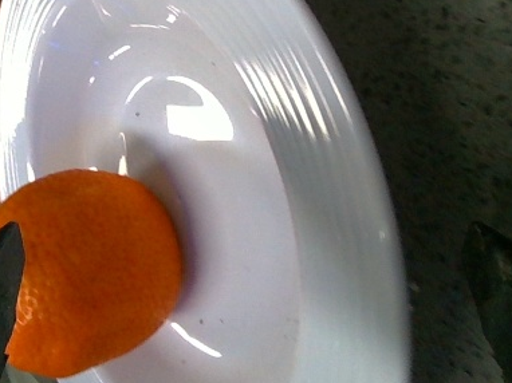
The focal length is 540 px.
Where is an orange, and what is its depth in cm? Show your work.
Position in the image: (102, 253)
Endpoints: (56, 173), (109, 358)
Size in the image = √((109 - 56)² + (358 - 173)²) = 192 px
Real size ≈ 6.6 cm
Distance from the camera = focal length · real size / size in the image = 540 · 6.6 / 192 = 18.6 cm
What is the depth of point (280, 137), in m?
0.115
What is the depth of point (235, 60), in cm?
12.3
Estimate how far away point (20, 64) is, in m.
0.230
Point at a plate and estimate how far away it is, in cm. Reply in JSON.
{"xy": [162, 56], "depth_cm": 18.9}
